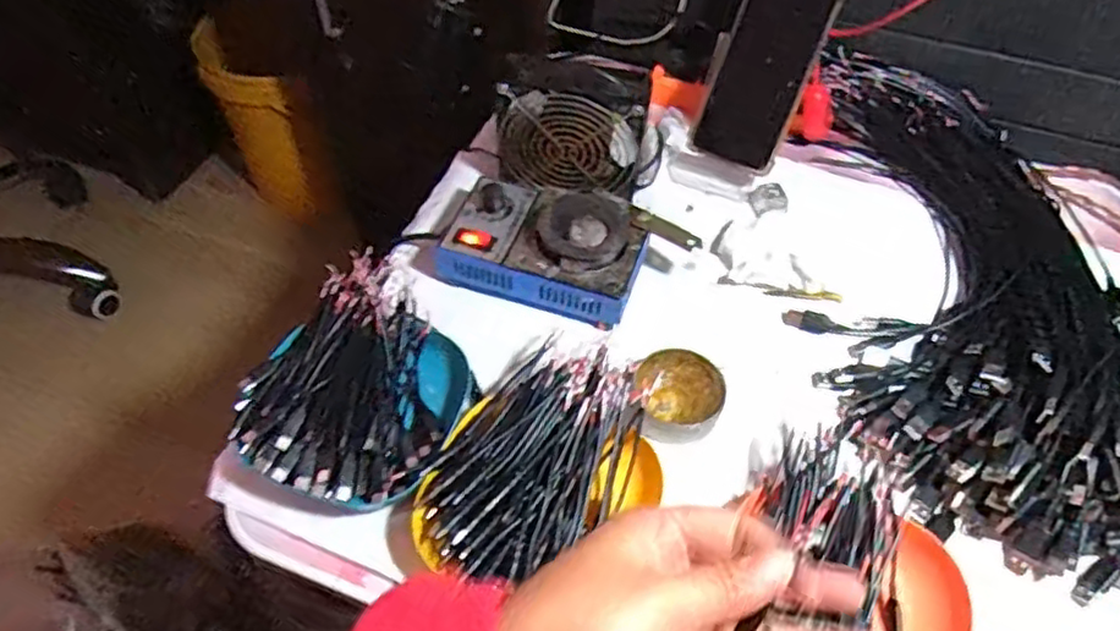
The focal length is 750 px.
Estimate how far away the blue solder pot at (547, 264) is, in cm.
58.6
